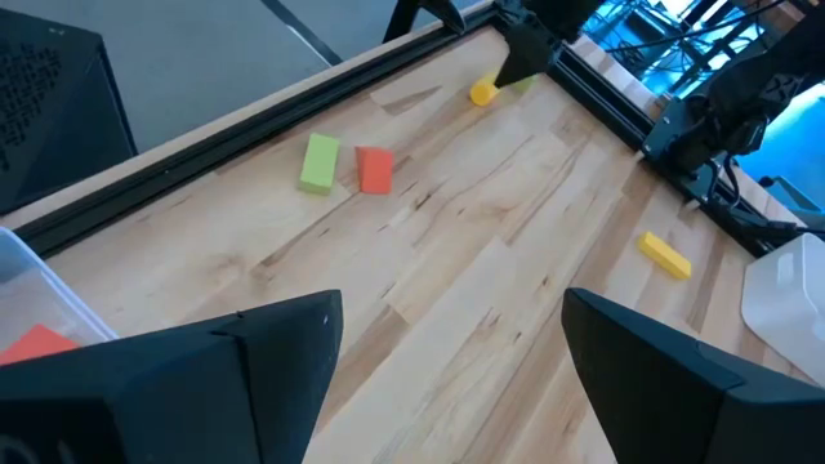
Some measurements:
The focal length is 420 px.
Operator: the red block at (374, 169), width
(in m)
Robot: 0.037 metres.
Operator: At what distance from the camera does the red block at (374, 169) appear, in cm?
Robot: 42.4 centimetres.
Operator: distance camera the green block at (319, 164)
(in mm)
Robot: 401 millimetres.
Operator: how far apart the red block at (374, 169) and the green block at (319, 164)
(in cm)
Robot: 5.6 centimetres.
